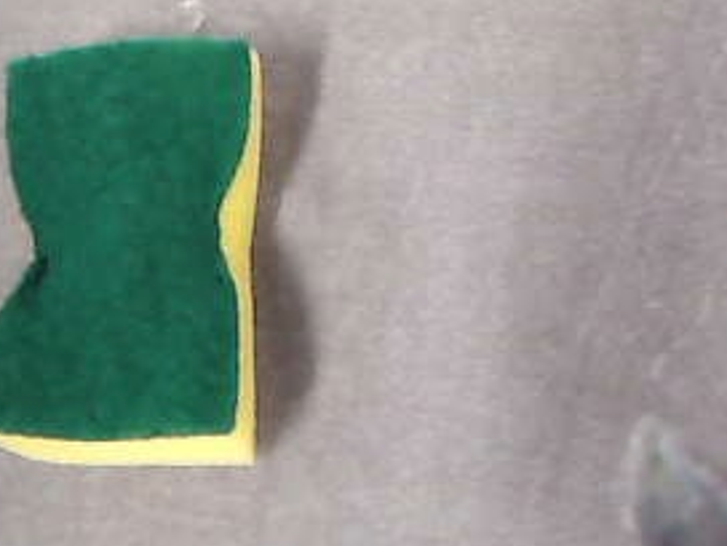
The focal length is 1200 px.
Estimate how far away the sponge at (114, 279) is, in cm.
29.4
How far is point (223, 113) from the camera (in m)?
0.29
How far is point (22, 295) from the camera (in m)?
0.29
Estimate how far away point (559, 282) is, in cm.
28.5
